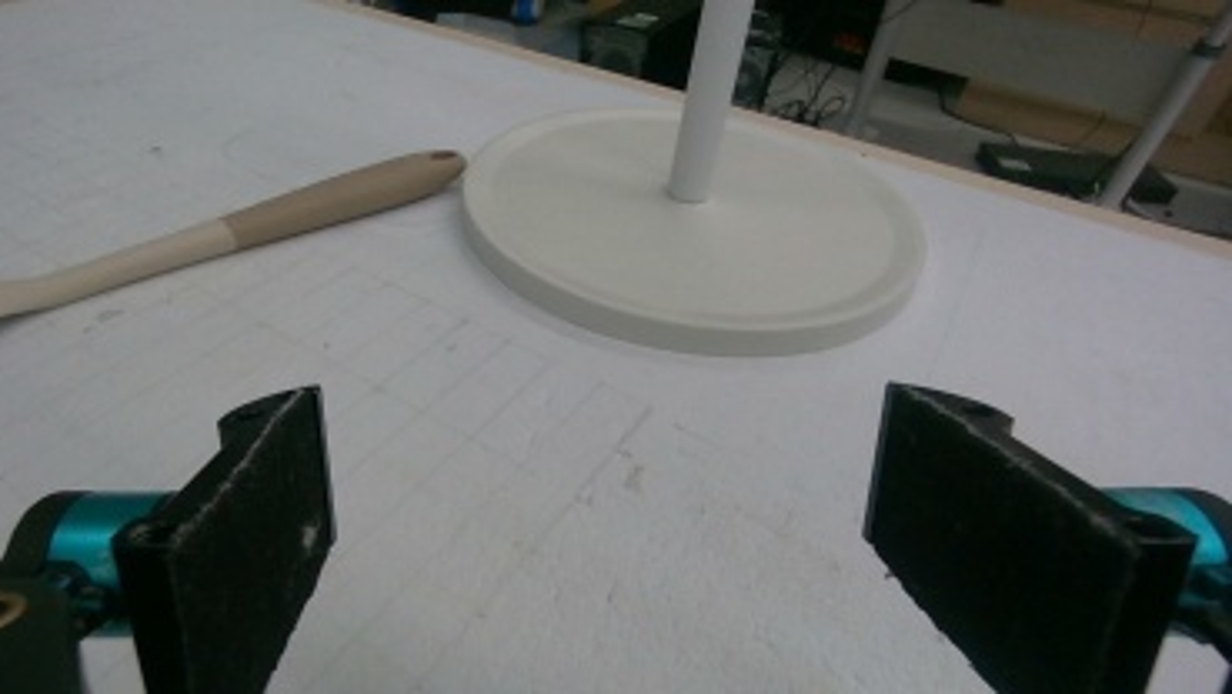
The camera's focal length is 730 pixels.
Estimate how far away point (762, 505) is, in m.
0.21
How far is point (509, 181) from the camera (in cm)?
33.4
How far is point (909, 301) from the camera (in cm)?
29.8
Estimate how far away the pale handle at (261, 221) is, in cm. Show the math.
Physical span ~ 19.0 cm
Edge pixels: (18, 293), (463, 162)
Span in the image = sqrt((463 - 18)**2 + (293 - 162)**2) = 464 px
Distance from the camera = focal length * physical span / span in the image = 730 * 19.0 / 464 = 29.9 cm
